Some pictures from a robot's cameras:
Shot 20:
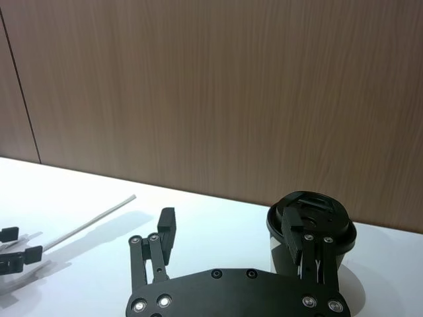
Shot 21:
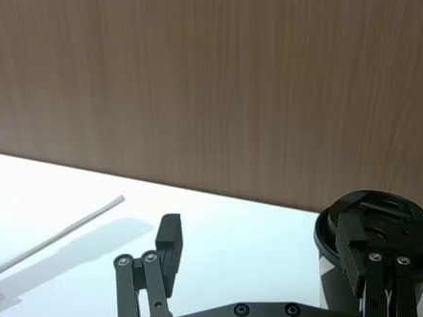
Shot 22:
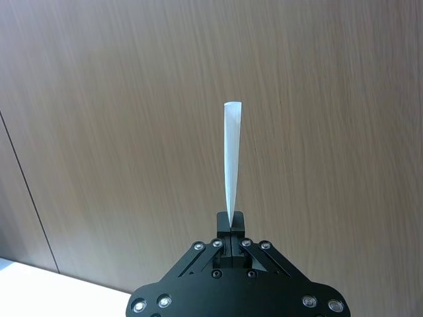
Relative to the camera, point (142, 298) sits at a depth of eleven centimetres.
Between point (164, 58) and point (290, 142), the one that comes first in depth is point (290, 142).
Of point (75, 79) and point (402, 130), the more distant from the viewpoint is point (75, 79).
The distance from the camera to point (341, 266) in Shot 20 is thirty-five centimetres.
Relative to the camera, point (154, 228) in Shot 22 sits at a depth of forty-five centimetres.
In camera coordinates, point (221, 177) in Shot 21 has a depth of fifty centimetres.
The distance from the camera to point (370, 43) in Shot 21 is thirty-seven centimetres.
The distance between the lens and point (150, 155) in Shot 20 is fifty-two centimetres.
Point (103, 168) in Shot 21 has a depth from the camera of fifty-seven centimetres.
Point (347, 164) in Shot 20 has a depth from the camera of forty centimetres.
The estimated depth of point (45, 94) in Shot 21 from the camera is fifty-six centimetres.
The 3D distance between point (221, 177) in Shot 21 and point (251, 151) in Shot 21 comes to six centimetres.
